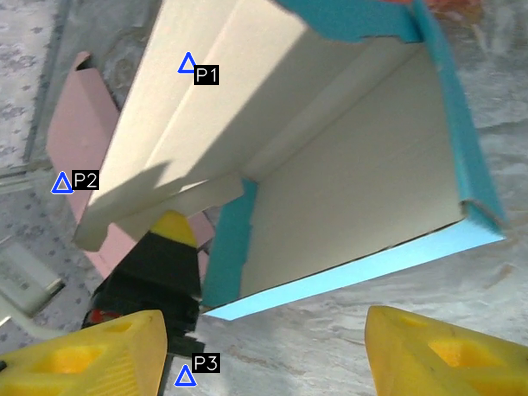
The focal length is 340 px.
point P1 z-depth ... 134 mm
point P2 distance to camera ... 551 mm
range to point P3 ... 519 mm
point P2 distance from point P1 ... 515 mm
